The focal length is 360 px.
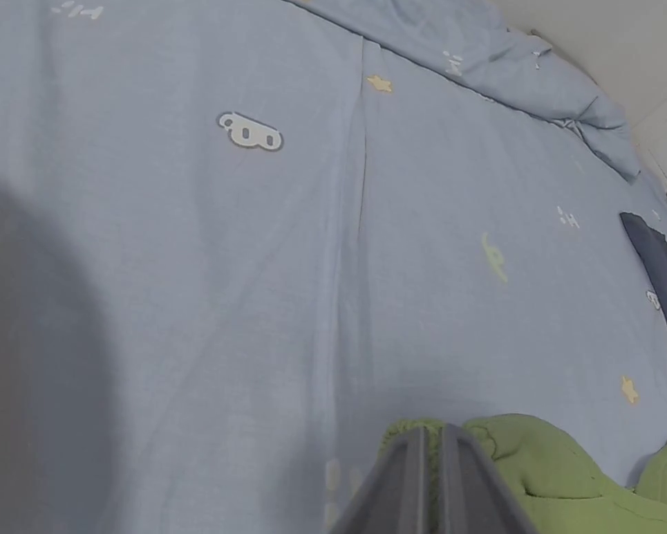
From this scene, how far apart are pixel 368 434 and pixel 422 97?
384 mm

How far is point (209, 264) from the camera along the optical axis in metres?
0.209

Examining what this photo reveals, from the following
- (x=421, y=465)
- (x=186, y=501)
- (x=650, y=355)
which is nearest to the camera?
(x=421, y=465)

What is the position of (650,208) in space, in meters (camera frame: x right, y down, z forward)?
(0.756, -0.142, 0.639)

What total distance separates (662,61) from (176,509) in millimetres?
1684

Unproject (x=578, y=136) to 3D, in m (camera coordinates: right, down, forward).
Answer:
(0.520, -0.290, 0.628)

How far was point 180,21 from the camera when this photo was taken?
0.306m

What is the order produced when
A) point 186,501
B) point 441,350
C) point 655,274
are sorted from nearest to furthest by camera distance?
point 186,501
point 441,350
point 655,274

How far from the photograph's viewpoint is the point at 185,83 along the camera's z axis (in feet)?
0.885

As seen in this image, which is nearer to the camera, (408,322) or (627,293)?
(408,322)

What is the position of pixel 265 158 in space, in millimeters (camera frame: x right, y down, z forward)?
(-52, -79, 264)

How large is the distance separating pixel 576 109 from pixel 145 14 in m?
0.753

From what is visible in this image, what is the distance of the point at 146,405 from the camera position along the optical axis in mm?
162

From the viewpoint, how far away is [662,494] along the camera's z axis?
0.648 feet

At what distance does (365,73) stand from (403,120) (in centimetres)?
8.0

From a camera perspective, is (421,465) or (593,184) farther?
(593,184)

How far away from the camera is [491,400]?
0.752 ft

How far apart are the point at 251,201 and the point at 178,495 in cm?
17.3

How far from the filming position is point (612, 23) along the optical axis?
1.033 meters

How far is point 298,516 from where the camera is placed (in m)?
0.158

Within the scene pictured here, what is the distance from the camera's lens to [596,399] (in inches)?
10.46

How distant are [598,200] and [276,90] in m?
0.542

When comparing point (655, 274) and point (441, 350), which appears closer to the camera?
point (441, 350)
